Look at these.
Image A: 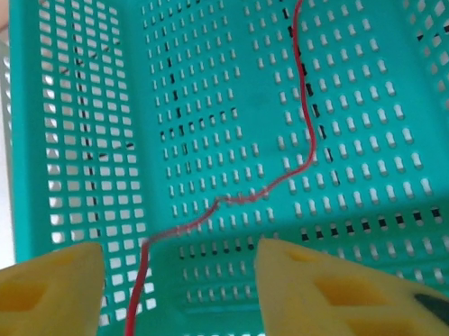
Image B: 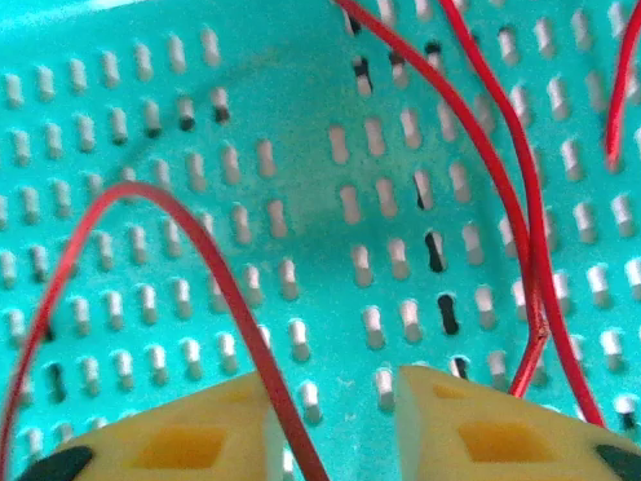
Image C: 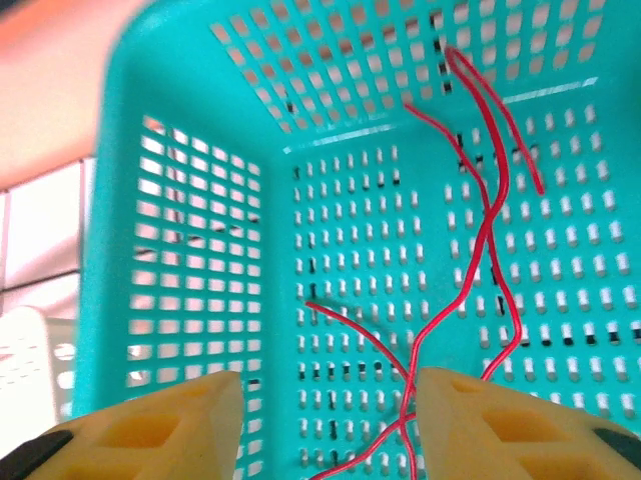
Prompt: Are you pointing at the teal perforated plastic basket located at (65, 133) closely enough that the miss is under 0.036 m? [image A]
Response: No

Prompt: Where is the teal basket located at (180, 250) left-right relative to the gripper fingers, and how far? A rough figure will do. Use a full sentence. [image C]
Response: The TCP must translate sideways to align with the teal basket located at (180, 250), by 0.07 m to the left.

